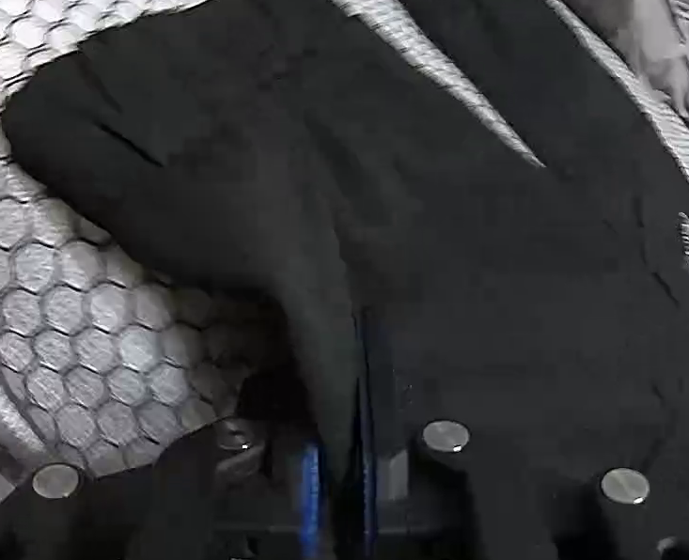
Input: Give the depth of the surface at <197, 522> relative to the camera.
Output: roughly 3 inches
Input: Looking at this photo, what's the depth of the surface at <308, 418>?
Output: roughly 4 inches
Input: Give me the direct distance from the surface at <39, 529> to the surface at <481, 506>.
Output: roughly 2 inches
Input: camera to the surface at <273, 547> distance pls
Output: roughly 3 inches
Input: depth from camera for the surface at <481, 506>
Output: roughly 3 inches
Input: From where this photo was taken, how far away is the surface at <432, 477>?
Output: roughly 3 inches
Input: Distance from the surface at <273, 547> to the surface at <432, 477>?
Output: roughly 1 inch
